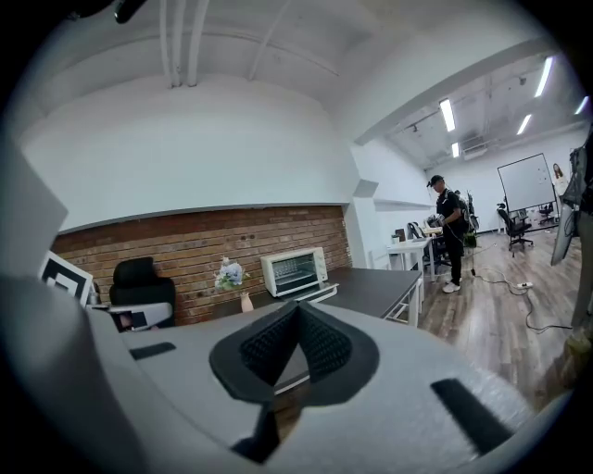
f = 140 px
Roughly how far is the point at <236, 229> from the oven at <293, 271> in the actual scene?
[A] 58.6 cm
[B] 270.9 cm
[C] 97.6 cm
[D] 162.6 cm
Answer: A
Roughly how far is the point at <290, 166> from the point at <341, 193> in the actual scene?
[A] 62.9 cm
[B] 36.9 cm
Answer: A
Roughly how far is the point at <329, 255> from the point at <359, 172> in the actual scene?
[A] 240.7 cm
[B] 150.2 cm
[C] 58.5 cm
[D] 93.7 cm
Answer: D
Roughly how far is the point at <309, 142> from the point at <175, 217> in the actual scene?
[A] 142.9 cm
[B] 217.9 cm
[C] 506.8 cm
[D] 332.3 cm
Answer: A
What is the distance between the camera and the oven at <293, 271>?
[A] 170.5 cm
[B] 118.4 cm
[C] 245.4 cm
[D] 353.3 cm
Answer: B
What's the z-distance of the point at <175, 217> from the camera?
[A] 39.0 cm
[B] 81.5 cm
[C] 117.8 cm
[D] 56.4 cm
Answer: B
